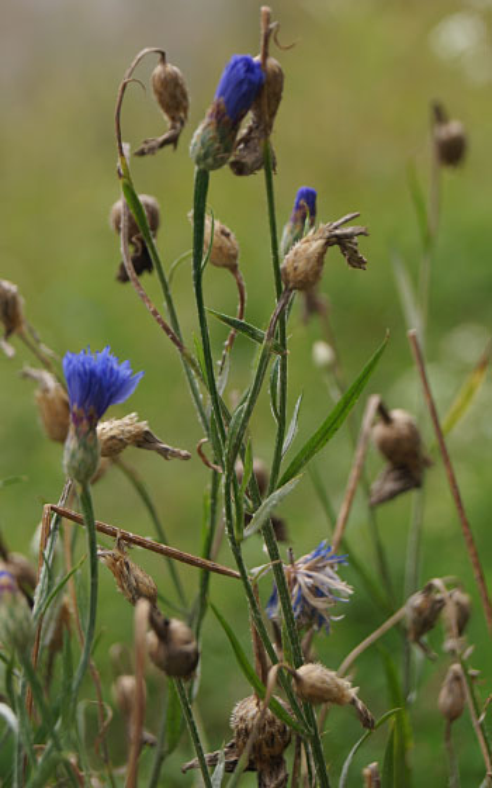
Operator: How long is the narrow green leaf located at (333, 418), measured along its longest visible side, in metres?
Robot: About 0.051 m
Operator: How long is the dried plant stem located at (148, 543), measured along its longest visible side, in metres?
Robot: About 0.056 m
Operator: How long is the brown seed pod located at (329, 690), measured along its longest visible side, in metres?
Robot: About 0.024 m
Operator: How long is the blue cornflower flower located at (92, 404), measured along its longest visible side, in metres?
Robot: About 0.035 m
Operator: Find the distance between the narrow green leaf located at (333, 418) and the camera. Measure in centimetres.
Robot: About 44.5 cm
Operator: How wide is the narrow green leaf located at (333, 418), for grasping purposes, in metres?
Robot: About 0.004 m
